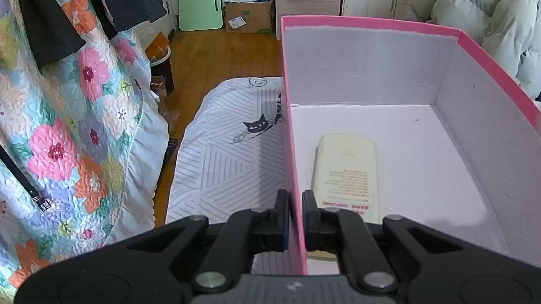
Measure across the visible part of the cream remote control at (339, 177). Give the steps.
Actual size: about 5.5 cm
Edges: (312, 177), (377, 177)
Size in the image = 377 - 312 = 65 px
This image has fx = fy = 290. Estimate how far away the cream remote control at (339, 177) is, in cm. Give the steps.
Depth = focal length * actual size / size in the image = 290 * 5.5 / 65 = 24.5 cm
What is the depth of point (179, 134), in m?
1.33
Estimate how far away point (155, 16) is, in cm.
69.5
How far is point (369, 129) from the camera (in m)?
0.30
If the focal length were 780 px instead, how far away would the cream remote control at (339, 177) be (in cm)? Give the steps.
Depth = focal length * actual size / size in the image = 780 * 5.5 / 65 = 66.0 cm
